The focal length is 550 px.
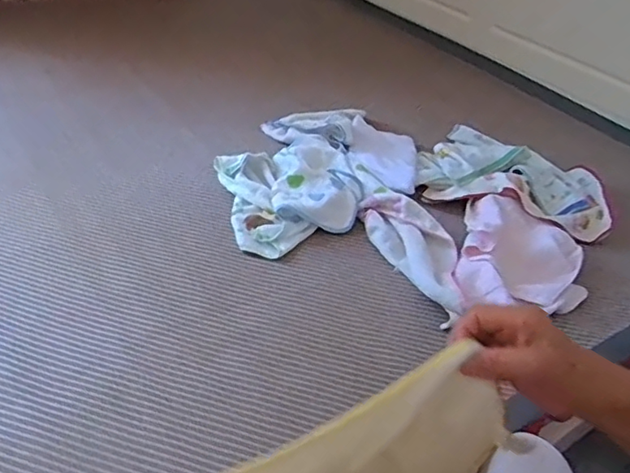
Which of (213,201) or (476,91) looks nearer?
(213,201)

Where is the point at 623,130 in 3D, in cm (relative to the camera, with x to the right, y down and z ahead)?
(78.3, -27.0, 145.1)

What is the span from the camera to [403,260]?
3.071 feet

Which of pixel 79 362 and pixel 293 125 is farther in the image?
pixel 293 125

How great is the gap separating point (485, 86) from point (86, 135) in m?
1.14

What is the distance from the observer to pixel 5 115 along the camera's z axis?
114.3 cm

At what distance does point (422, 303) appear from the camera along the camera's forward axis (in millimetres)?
868

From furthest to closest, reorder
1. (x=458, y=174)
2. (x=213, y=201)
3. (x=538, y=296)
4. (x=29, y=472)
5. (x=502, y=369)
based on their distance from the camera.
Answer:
(x=458, y=174) → (x=213, y=201) → (x=538, y=296) → (x=29, y=472) → (x=502, y=369)

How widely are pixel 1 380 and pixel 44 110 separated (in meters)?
0.71

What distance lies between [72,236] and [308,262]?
1.380 ft

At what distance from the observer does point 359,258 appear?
0.96m

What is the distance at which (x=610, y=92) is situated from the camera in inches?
57.11

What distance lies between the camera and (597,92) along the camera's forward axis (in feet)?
4.84

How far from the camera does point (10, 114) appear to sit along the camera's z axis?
1.15 m

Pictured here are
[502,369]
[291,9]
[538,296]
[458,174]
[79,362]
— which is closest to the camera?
[502,369]

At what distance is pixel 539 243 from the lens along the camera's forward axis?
1.00 m

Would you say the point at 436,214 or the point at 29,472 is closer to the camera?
the point at 29,472

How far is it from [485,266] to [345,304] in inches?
9.69

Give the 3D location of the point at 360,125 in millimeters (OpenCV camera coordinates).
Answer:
(99, -247, 1229)

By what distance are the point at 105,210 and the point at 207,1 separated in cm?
121.0

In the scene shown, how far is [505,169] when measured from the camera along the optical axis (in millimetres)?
1184

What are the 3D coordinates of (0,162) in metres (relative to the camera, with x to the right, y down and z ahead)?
(-0.618, -0.145, 1.034)

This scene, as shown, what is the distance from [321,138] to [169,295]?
492mm
